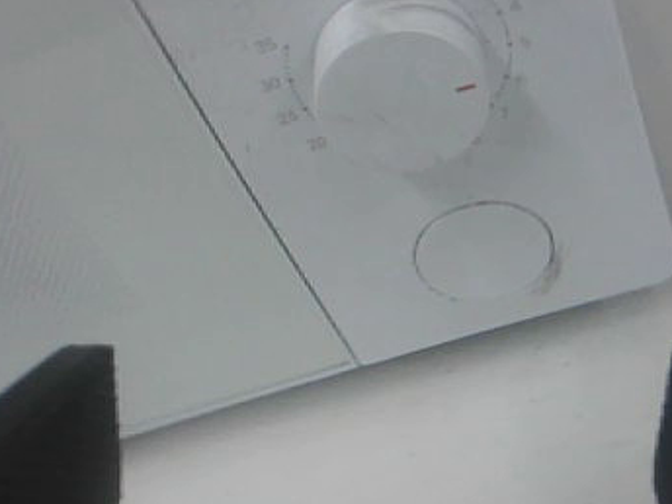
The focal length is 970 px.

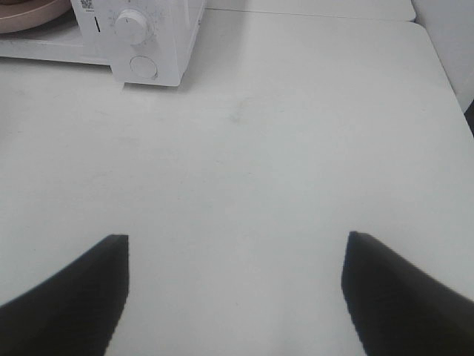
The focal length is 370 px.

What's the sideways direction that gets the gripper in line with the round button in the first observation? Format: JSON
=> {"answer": "right"}
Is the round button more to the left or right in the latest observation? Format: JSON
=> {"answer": "left"}
